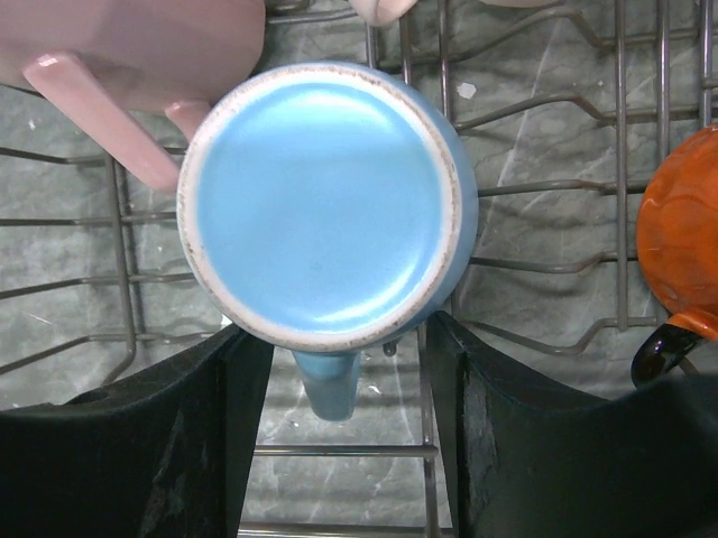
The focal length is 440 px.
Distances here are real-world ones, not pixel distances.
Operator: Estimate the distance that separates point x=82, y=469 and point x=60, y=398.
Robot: ~22.1 centimetres.
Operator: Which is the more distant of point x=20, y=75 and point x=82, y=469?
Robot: Point x=20, y=75.
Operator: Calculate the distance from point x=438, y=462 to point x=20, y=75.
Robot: ~21.3 centimetres.
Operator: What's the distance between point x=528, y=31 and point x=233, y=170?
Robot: ~15.7 centimetres.
